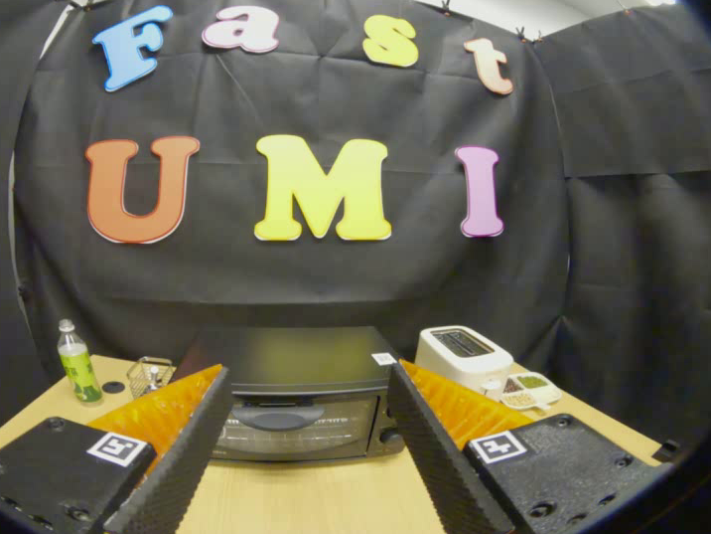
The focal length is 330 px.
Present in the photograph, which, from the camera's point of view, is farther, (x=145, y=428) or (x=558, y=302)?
(x=558, y=302)

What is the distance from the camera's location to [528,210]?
3.082 feet

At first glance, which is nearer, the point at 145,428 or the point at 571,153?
the point at 145,428

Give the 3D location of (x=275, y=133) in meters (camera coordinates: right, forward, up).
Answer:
(-0.194, 0.741, 0.386)

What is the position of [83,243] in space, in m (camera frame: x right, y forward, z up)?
(-0.694, 0.624, 0.060)

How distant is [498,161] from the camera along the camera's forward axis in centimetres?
89.0

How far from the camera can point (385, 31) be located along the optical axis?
76.8 centimetres

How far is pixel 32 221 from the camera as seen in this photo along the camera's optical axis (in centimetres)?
55.1

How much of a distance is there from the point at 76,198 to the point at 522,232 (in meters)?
1.310

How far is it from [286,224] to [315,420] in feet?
1.787

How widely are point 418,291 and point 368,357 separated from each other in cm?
41.0

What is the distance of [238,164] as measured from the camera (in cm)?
72.1

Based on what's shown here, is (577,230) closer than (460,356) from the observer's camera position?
No

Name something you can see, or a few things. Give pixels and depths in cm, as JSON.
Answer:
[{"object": "toaster oven", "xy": [293, 420], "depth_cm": 34.2}, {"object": "small white sticker", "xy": [383, 359], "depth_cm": 47.9}]

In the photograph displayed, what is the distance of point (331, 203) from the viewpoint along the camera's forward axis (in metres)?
0.791

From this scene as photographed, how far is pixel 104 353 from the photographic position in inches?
26.73

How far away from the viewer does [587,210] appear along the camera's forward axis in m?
0.906

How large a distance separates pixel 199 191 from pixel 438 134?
0.676 m
